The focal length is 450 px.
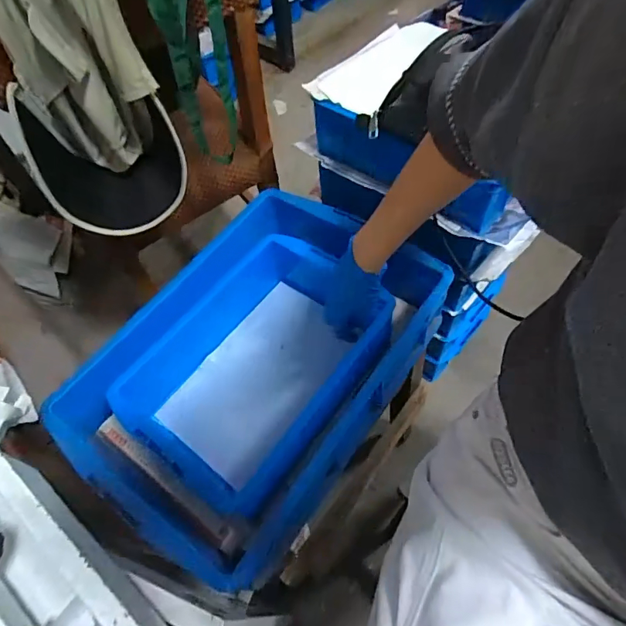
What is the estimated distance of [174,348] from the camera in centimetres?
69.5

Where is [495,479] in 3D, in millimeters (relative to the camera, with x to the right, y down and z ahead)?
(165, 150, 409)

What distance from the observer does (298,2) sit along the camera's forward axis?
2.070m

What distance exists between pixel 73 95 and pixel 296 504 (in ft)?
1.985

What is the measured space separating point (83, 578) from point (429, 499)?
0.298 m

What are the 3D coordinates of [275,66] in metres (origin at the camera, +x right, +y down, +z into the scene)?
(-0.161, -1.060, 1.953)

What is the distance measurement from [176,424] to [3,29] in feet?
1.702

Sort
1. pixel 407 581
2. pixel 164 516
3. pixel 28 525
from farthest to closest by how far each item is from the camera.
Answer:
pixel 164 516 > pixel 407 581 > pixel 28 525

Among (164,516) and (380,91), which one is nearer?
(164,516)

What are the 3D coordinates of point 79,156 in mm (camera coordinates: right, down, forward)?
(-353, -236, 685)

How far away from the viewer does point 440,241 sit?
69.2 centimetres

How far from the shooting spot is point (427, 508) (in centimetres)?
43.1

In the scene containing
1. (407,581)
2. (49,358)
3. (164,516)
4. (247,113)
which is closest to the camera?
(407,581)

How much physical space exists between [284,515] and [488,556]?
282 millimetres

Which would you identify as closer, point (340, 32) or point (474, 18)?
point (474, 18)

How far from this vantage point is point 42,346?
75.2 centimetres

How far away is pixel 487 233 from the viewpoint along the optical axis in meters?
0.667

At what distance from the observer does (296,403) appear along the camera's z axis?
66.0 cm

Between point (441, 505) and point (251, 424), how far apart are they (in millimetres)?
309

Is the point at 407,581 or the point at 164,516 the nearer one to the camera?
the point at 407,581

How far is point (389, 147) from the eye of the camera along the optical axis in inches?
25.60

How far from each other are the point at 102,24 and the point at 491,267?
0.619m

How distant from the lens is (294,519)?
0.584 m
